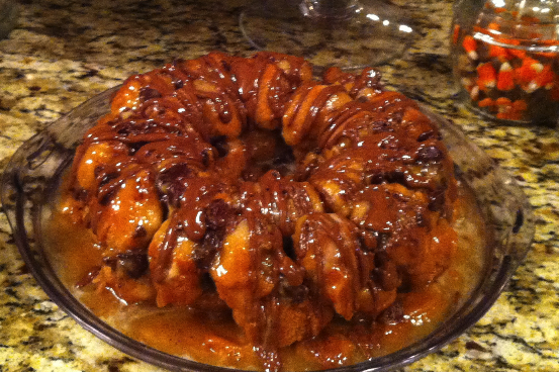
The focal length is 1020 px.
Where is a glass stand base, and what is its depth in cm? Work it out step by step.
Location: (329, 34)
Endpoints: (240, 22), (413, 40)
Size in pixels = √((413 − 240)² + (40 − 22)²) = 174 px
Physical size ≈ 14.0 cm
Distance = focal length × physical size / size in pixels = 1020 × 14.0 / 174 = 82.1 cm
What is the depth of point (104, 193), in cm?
55.4
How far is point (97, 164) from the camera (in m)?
0.570
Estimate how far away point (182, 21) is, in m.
0.838
